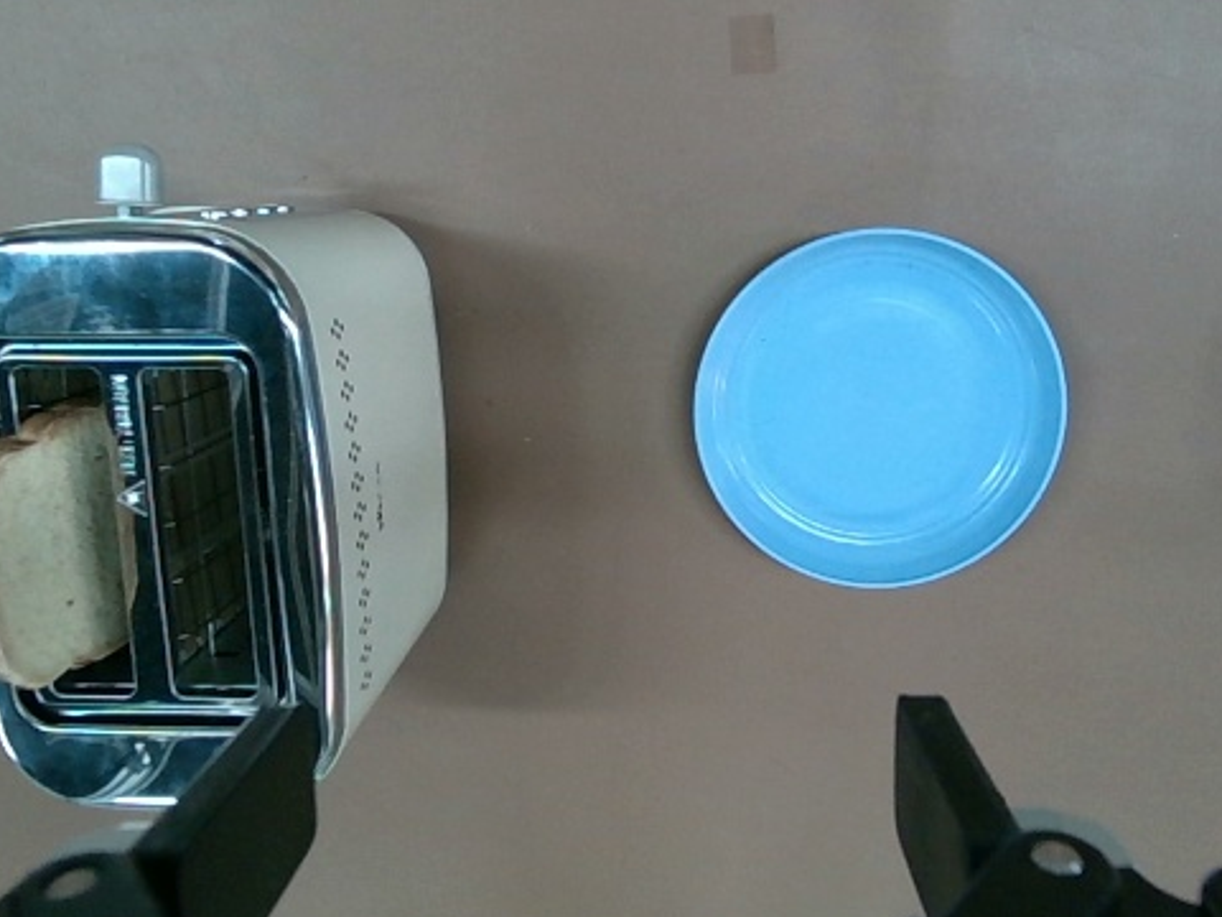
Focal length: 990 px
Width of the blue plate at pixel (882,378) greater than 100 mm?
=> yes
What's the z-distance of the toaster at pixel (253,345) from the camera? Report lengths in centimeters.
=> 37.4 cm
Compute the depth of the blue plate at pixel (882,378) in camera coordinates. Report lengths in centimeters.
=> 54.3 cm
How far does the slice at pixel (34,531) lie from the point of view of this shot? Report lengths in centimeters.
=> 37.3 cm
